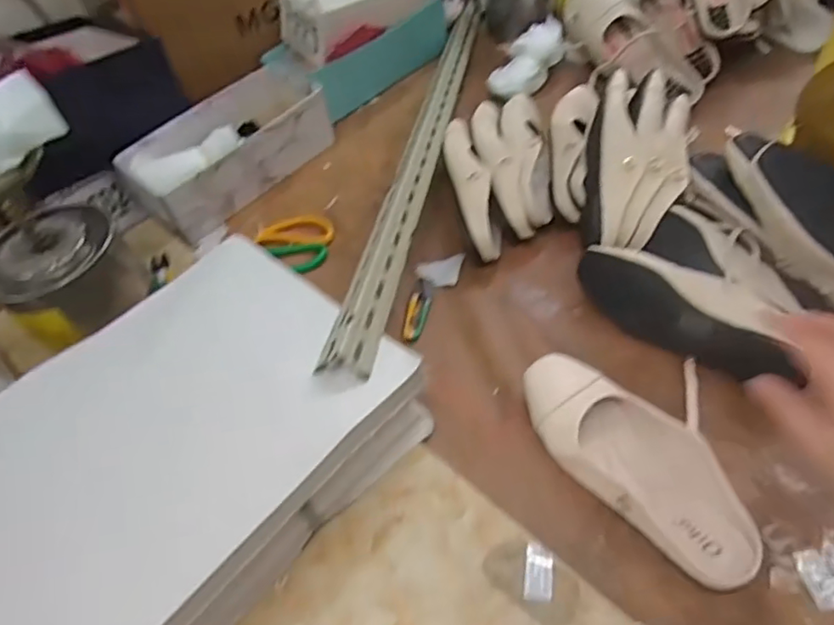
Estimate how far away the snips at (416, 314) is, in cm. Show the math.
Endpoints: (427, 281), (407, 343)
Physical size: about 7.3 cm
Size in pixels = sqrt((427 - 407)^2 + (343 - 281)^2) = 65 px
Focal length: about 570 px
Distance = focal length * physical size / size in pixels = 570 * 7.3 / 65 = 64.0 cm
